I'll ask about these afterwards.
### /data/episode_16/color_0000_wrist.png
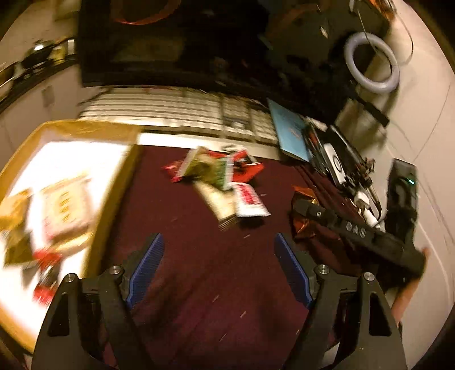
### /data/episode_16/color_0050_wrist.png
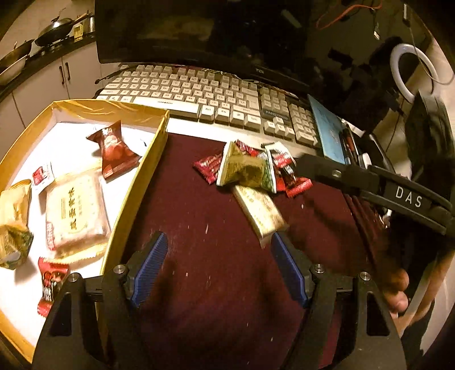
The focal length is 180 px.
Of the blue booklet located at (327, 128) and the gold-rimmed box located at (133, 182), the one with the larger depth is the blue booklet.
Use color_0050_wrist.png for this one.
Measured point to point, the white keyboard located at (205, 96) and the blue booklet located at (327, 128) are 24.7 cm apart.
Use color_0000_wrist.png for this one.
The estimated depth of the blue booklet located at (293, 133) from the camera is 35.6 cm.
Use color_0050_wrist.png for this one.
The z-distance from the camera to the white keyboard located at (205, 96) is 26.1 cm.
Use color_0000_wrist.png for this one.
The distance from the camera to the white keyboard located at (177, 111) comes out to 30.5 cm.
